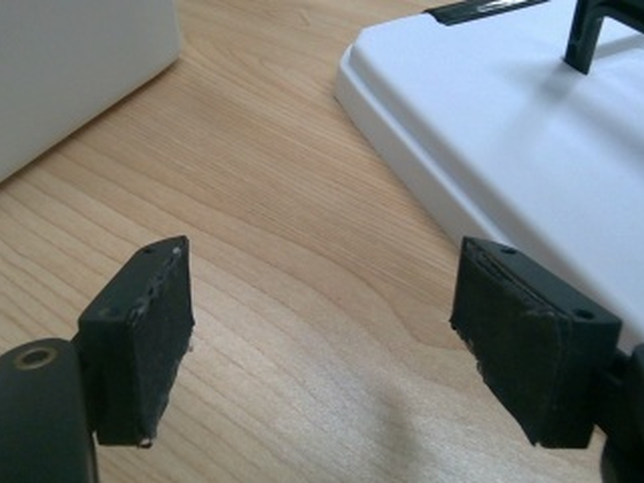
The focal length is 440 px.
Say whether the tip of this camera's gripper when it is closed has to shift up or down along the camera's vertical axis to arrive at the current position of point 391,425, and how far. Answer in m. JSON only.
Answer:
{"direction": "down", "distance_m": 0.047}

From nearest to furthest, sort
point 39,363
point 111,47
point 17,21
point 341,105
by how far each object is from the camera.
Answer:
1. point 39,363
2. point 17,21
3. point 111,47
4. point 341,105

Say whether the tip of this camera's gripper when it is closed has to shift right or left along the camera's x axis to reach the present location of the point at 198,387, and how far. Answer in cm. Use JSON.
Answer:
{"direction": "left", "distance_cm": 3.7}

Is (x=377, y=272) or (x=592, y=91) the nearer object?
(x=377, y=272)

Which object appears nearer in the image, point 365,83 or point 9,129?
point 9,129

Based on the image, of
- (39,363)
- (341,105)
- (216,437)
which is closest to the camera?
(39,363)

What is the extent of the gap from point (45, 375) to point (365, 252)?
122 millimetres

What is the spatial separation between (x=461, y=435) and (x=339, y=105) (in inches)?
6.12

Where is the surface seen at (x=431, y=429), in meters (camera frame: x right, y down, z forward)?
(0.032, 0.055, 0.130)

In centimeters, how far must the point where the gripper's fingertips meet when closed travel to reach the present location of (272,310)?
4.3

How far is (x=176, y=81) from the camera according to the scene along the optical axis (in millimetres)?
223

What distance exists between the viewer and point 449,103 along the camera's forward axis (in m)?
0.179

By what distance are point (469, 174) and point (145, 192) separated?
12.6 centimetres

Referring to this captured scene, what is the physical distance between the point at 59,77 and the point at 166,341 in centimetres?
14.6

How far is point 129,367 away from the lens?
6.5 cm

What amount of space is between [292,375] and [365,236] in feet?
0.200

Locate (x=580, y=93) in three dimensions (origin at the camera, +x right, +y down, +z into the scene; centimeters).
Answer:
(10.6, -6.1, 18.8)

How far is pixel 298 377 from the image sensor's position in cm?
13.5

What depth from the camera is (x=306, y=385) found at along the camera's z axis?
0.134 m

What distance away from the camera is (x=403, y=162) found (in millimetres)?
184

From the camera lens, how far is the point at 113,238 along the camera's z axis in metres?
0.161

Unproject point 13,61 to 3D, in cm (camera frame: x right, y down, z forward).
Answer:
(-11.3, -6.6, 15.0)

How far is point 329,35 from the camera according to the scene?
26.0 centimetres

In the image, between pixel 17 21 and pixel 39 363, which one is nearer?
pixel 39 363

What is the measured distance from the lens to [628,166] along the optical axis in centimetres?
16.2

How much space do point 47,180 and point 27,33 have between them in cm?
5.7

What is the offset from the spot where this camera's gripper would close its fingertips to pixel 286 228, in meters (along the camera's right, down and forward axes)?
(-0.013, -0.011, 0.057)
